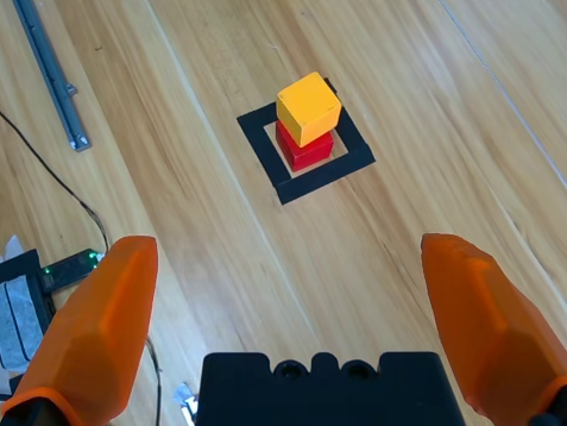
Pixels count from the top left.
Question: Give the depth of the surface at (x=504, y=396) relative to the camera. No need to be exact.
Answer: about 105mm

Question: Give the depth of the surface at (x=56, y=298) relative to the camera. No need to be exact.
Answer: about 419mm

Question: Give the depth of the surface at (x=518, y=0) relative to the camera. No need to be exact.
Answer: about 512mm

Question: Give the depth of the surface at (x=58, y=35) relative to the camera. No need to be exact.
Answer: about 491mm

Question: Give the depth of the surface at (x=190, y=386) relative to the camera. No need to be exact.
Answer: about 404mm

